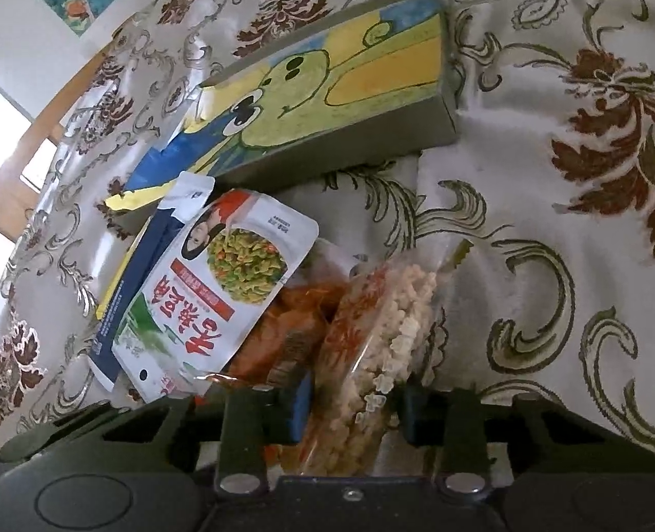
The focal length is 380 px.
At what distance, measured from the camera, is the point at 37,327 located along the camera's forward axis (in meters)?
0.344

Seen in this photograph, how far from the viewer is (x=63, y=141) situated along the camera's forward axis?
2.021ft

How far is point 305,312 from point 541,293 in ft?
0.394

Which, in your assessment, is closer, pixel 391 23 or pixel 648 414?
pixel 648 414

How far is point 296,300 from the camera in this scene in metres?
0.214

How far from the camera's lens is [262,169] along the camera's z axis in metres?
0.261

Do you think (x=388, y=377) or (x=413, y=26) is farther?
(x=413, y=26)

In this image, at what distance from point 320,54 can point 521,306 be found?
368 millimetres

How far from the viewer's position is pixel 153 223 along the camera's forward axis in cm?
27.4

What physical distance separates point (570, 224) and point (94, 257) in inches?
17.21

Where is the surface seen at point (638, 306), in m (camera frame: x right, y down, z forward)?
(0.127, 0.015, 0.118)

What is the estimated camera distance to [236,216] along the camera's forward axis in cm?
24.9

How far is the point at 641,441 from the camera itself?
0.309 ft

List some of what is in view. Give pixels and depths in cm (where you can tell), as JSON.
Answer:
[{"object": "shallow grey box", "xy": [349, 142], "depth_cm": 23.1}, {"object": "white pouch", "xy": [226, 286], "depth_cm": 22.8}, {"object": "orange packet", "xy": [293, 321], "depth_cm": 20.5}, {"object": "dark blue packet", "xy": [144, 265], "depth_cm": 26.3}, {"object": "patterned bedspread", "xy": [606, 183], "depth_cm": 14.9}, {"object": "clear cracker packet", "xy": [380, 337]}]

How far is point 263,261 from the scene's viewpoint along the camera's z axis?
0.227 metres

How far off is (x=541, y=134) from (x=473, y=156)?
44 millimetres

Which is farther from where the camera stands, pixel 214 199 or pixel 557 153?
pixel 214 199

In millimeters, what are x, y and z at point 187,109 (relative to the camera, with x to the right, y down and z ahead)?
(-196, -217, 477)
